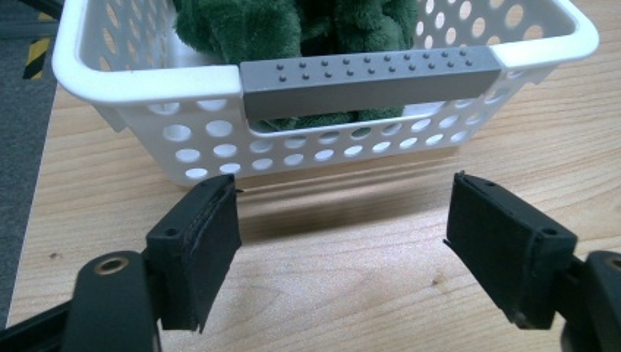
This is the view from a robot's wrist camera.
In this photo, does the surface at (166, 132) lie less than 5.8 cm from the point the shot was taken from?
Nope
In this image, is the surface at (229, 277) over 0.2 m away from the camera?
Nope
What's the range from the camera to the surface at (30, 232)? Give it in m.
It's 0.135 m away.
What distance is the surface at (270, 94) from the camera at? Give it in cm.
8.6 cm from the camera.
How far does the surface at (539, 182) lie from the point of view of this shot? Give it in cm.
It's about 17.0 cm away.
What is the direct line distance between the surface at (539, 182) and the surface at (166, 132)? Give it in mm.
About 184 mm apart.
